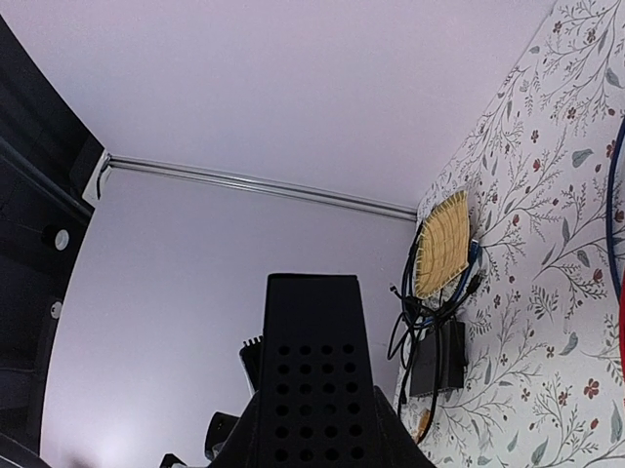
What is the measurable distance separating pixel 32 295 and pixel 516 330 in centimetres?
359.3

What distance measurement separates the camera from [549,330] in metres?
0.259

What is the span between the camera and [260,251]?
0.859 m

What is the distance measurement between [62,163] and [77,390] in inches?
100.77

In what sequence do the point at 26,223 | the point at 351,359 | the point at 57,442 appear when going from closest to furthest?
the point at 351,359, the point at 57,442, the point at 26,223

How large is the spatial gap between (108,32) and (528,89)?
0.692 meters

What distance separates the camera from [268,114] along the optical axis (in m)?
0.642

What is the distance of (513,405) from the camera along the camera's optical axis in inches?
10.97

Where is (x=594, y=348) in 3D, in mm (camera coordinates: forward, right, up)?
(192, 227, -94)

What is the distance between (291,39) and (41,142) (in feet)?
9.781

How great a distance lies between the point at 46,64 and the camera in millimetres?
521

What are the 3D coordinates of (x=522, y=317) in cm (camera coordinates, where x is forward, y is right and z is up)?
(31.0, 23.0, -9.3)

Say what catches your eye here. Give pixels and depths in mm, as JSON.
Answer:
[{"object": "dark grey box", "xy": [451, 363], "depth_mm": 417}, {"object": "woven mat", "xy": [445, 244], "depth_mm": 584}]

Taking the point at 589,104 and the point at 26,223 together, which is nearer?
the point at 589,104

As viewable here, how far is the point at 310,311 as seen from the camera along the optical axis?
8.6cm

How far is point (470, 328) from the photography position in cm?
43.1

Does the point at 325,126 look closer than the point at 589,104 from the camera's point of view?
No

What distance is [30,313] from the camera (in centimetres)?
229.0
